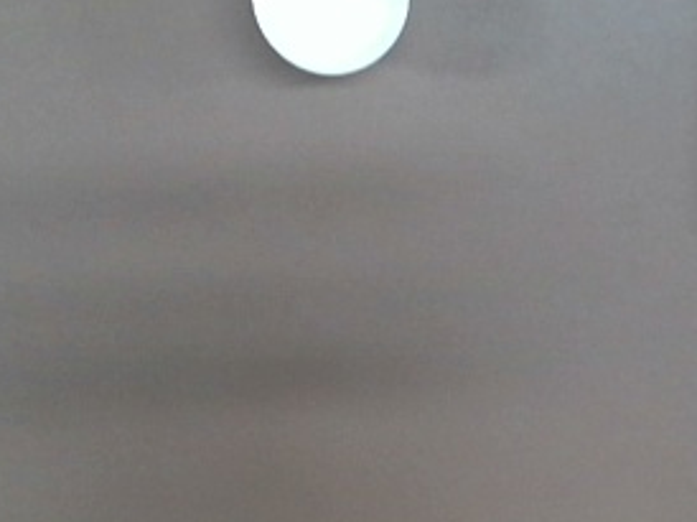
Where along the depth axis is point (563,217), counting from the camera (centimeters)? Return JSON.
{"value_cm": 57.4}

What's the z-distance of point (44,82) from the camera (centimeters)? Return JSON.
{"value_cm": 59.5}

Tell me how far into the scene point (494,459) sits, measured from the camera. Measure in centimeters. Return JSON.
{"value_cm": 60.8}

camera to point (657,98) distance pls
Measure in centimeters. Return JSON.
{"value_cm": 55.4}

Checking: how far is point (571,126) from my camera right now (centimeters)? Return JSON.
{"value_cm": 56.3}

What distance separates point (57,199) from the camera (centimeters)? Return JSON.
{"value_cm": 60.8}

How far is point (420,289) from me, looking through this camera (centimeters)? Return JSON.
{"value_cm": 59.3}

